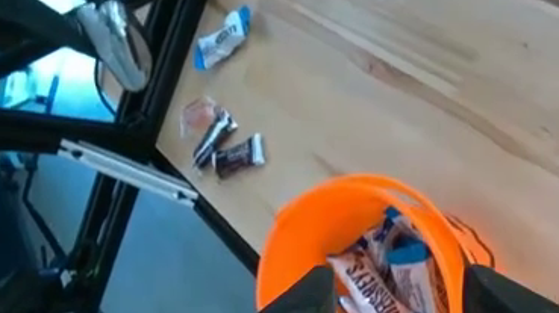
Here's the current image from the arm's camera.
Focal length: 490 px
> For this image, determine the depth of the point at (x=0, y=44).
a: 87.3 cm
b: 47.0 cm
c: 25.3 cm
c: 25.3 cm
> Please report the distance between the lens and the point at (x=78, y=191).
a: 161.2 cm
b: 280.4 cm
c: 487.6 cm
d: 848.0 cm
b: 280.4 cm
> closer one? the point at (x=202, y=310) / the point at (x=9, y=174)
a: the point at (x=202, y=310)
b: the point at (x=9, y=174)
a: the point at (x=202, y=310)
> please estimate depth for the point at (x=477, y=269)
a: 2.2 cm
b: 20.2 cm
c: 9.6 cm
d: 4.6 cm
c: 9.6 cm
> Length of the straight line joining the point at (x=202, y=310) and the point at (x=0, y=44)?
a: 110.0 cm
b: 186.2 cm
b: 186.2 cm
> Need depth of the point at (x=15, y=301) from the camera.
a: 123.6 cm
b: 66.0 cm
b: 66.0 cm
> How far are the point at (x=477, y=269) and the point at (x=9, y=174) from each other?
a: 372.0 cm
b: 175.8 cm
a: 372.0 cm
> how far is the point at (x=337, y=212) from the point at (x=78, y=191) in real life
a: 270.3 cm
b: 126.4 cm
a: 270.3 cm
